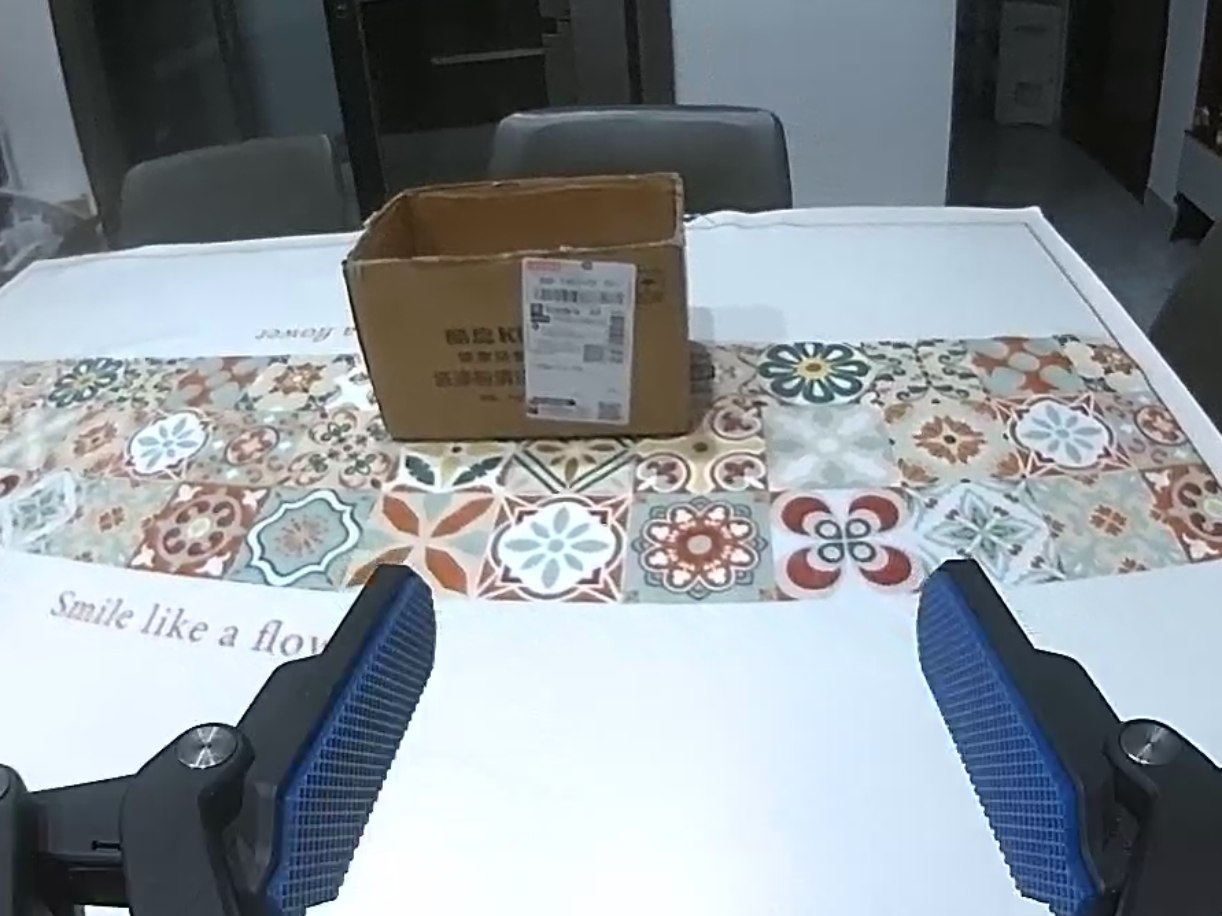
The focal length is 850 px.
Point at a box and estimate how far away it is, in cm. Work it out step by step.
Position in the image: (473, 285)
Edge pixels: (355, 318), (686, 303)
Span in pixels = sqrt((686 - 355)^2 + (318 - 303)^2) = 331 px
Actual span: about 22.9 cm
Depth = focal length * actual span / span in pixels = 850 * 22.9 / 331 = 58.8 cm
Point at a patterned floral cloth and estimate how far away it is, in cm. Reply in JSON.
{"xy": [833, 471], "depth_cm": 56.8}
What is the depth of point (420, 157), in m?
3.383
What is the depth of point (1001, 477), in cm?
54.6
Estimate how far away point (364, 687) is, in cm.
9.3
